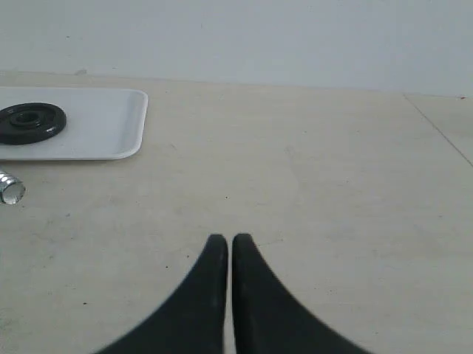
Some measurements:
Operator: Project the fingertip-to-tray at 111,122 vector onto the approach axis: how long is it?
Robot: About 410 mm
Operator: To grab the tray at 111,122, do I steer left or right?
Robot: Left
